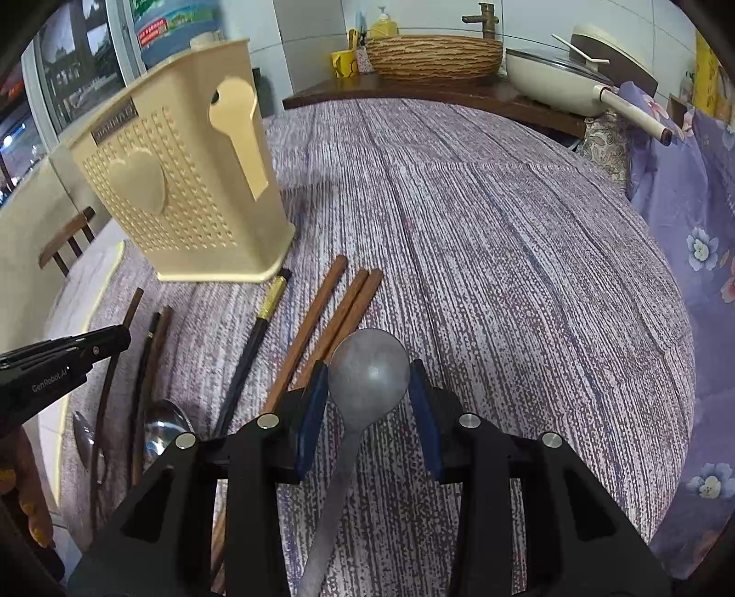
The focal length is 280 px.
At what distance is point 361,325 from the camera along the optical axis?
6.15 inches

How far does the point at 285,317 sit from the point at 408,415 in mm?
91

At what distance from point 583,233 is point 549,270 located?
7.4 centimetres

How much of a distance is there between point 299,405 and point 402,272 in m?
0.11

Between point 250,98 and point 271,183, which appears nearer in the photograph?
point 250,98

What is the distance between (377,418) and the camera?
0.11 m

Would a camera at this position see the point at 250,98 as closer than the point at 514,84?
Yes

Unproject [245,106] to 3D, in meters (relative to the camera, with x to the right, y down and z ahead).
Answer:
(-0.071, -0.110, 0.125)

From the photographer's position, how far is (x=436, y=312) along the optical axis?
15.6 cm

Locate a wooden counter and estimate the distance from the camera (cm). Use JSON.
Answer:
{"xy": [414, 94], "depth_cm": 50.9}

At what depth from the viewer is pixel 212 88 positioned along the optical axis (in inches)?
3.60

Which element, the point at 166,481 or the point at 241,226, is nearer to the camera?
the point at 166,481

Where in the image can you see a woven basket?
(434,53)

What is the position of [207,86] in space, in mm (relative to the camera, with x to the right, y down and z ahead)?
(-75, -98, 88)

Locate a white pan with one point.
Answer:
[551, 78]

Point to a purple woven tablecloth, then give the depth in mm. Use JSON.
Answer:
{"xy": [506, 239], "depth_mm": 186}

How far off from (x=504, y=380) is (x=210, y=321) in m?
0.18

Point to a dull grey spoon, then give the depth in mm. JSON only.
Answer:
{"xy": [370, 374], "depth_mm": 112}

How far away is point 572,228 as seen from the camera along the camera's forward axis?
0.19 m

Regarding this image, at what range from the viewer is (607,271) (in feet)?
0.51

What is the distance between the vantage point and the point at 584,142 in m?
0.41

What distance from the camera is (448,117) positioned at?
0.36 meters
